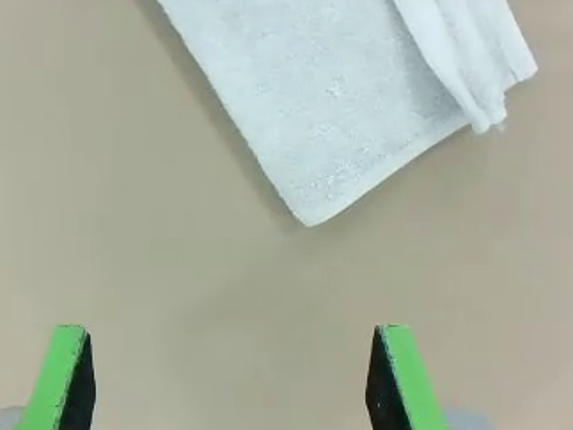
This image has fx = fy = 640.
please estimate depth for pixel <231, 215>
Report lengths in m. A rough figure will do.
Depth: 0.34 metres.

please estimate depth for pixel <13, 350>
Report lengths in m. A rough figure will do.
Depth: 0.33 metres.

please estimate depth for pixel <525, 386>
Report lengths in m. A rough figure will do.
Depth: 0.40 metres.

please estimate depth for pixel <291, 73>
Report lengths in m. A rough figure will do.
Depth: 0.32 metres.

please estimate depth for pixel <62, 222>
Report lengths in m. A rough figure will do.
Depth: 0.32 metres.

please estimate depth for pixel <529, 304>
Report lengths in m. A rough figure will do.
Depth: 0.39 metres.

